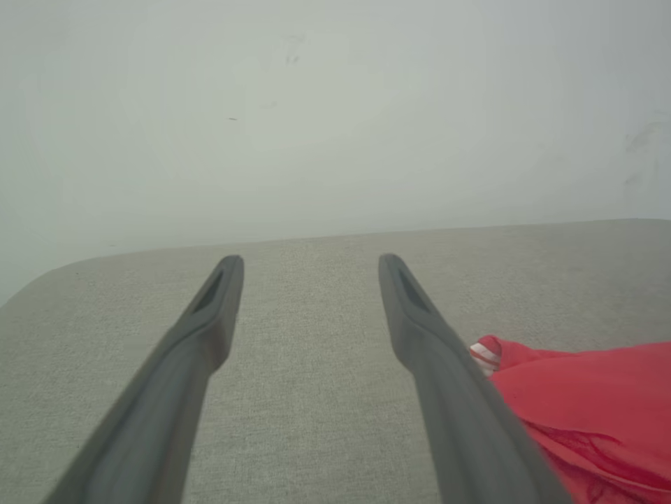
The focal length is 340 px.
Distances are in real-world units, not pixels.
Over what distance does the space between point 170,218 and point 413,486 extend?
0.60m

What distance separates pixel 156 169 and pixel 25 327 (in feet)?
1.10

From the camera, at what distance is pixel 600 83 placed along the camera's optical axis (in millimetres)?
646

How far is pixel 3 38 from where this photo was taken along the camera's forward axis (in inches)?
18.49

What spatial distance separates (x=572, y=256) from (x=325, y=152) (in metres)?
0.42

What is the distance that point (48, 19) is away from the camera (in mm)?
469

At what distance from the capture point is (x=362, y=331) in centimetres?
33.3

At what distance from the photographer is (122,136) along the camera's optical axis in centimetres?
56.4

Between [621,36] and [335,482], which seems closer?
[335,482]

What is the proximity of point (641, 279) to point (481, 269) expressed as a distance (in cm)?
18.8

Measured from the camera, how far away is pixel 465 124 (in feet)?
2.11

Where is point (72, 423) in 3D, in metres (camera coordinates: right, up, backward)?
(-0.199, -0.130, -0.251)

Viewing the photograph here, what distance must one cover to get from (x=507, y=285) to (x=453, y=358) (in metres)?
0.37

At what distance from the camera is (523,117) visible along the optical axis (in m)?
0.66

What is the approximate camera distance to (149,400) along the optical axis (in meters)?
0.06

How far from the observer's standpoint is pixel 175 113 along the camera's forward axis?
0.56 meters

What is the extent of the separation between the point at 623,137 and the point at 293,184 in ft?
2.27

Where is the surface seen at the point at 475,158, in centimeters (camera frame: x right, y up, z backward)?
(27.7, 18.5, -67.9)

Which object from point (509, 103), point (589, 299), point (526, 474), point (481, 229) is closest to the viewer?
point (526, 474)

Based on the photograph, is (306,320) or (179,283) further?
(179,283)

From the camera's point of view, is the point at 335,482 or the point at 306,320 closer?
the point at 335,482

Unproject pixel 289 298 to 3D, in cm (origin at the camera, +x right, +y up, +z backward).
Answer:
(-4.9, -5.0, -37.8)

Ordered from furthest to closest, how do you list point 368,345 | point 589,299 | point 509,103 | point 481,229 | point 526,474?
point 509,103
point 481,229
point 589,299
point 368,345
point 526,474
